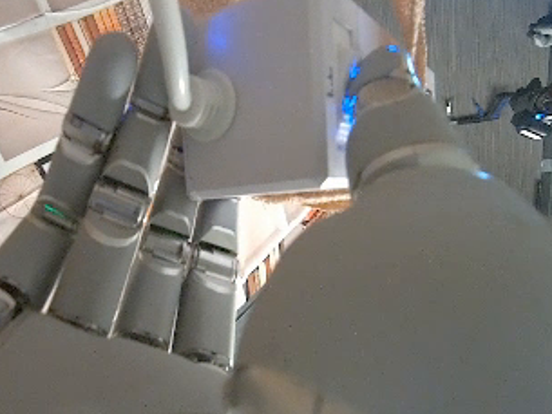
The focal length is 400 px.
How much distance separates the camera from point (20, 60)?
20.85 inches

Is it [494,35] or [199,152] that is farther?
[494,35]

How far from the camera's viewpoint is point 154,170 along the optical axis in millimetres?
111

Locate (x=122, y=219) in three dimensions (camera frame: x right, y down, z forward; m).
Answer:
(-0.042, 0.003, 0.103)

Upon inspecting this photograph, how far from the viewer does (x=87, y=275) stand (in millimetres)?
94

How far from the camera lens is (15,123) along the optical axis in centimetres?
52.9

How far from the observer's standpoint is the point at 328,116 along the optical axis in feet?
0.357

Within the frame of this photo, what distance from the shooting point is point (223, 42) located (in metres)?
0.119

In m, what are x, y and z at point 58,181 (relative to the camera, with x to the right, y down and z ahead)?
(-0.058, -0.007, 0.099)

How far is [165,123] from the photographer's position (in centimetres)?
11.6

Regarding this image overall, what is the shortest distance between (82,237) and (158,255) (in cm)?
2.8

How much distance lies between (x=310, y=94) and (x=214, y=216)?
47 mm

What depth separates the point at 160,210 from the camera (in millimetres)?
123

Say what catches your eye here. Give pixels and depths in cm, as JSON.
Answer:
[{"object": "strip", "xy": [286, 80], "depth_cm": 11.2}]

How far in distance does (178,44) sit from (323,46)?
37 mm

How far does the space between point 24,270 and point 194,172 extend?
0.188ft

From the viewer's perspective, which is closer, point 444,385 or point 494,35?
point 444,385

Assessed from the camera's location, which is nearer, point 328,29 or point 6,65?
point 328,29
